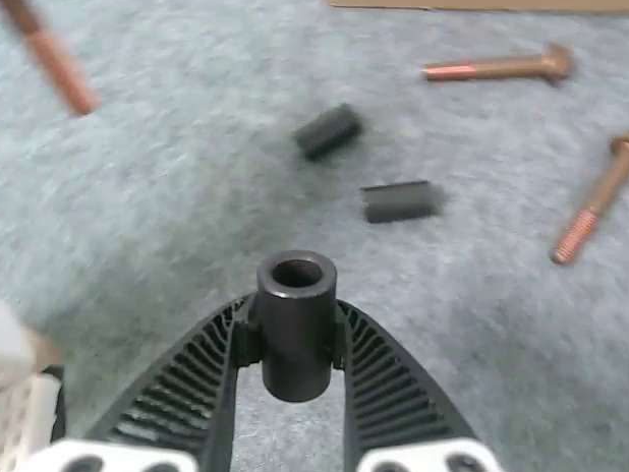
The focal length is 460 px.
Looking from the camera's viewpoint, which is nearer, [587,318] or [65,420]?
[587,318]

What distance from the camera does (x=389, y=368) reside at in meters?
0.104

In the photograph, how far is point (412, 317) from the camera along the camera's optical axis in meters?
0.217

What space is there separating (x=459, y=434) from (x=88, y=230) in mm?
236

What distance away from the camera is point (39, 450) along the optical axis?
0.213m

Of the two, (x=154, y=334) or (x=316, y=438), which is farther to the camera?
(x=154, y=334)

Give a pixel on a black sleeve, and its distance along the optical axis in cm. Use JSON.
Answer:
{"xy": [295, 331], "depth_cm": 11.1}

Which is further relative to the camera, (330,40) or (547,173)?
(330,40)

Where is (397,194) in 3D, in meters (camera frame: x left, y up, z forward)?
(-0.040, 0.020, 0.221)

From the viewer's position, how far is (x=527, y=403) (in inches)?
7.72

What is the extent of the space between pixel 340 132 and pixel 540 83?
0.110m

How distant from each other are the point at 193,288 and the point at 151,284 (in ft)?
0.078

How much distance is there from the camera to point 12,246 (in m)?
0.261

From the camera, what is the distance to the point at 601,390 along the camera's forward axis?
193 millimetres

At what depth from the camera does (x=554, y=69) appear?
237 millimetres

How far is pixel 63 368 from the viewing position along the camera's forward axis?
234 mm

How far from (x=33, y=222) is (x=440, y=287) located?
227mm

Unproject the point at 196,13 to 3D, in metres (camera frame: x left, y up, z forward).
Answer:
(0.077, 0.146, 0.302)
